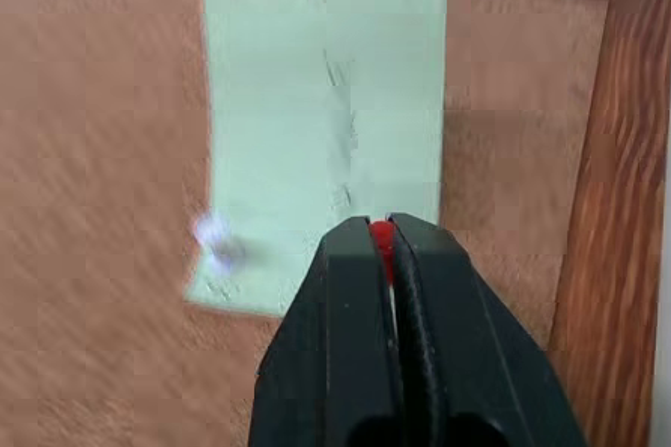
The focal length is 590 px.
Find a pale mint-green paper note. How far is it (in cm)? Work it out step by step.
Position in the image: (324, 47)
Opposite edges: (210, 127), (440, 137)
Apparent span = √((440 - 210)² + (137 - 127)²) = 230 px
Actual span ≈ 5.1 cm
Distance from the camera = focal length · actual span / apparent span = 590 · 5.1 / 230 = 13.1 cm
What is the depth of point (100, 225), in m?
0.14
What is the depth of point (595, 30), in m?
0.17
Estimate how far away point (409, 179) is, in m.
0.12
